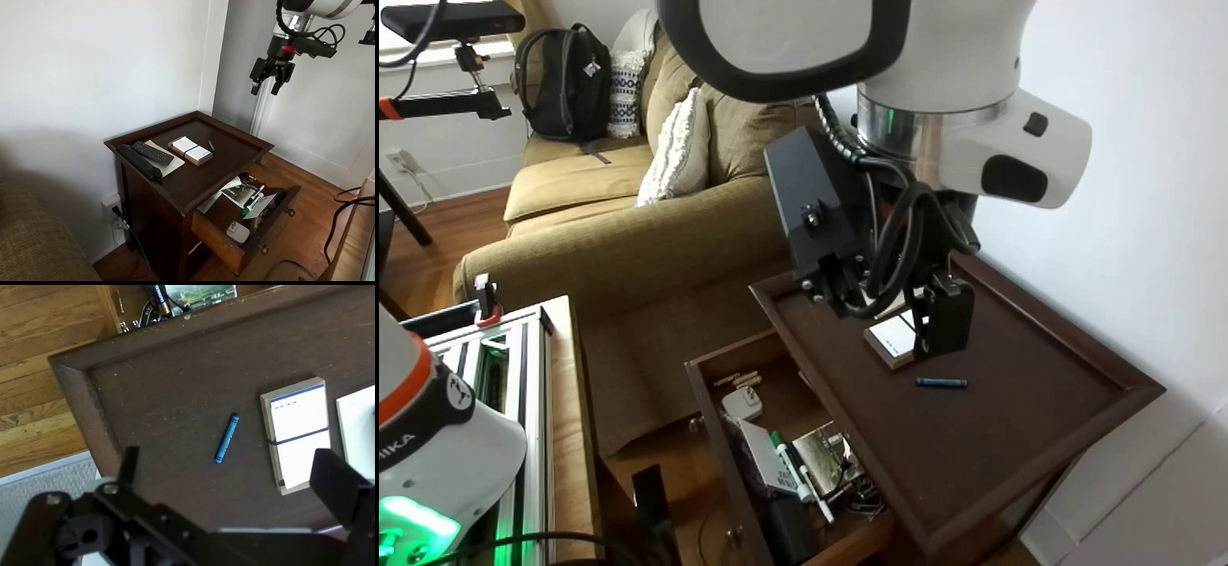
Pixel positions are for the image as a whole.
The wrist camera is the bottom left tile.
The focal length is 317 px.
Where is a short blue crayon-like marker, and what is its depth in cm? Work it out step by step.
Pixel: (227, 438)
Edge pixels: (216, 463), (236, 413)
Span in pixels = sqrt((236 - 216)^2 + (463 - 413)^2) = 54 px
Real span: about 7.8 cm
Depth = focal length * real span / span in pixels = 317 * 7.8 / 54 = 45.8 cm
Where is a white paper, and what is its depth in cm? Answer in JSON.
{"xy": [297, 414], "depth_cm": 41.5}
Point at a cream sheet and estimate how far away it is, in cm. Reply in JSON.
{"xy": [358, 429], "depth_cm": 45.6}
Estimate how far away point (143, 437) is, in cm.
42.9
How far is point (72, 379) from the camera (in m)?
0.362
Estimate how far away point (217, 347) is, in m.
0.388
